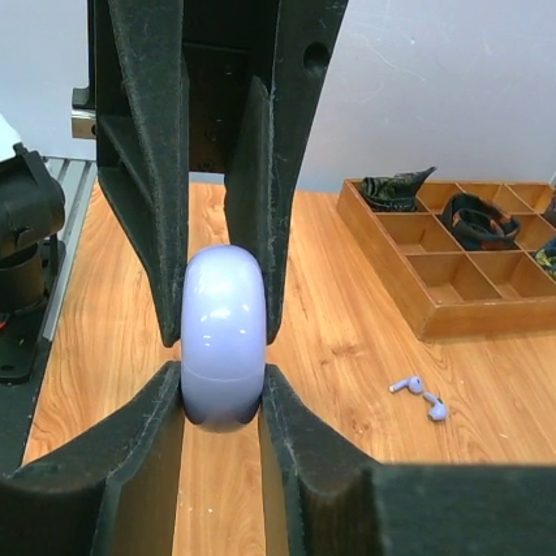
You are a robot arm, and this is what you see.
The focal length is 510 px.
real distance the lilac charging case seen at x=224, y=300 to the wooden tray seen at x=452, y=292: 55.0 cm
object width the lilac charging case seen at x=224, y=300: 1.9 cm
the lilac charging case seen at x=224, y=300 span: 4.5 cm
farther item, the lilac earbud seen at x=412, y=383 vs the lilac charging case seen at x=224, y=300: The lilac earbud
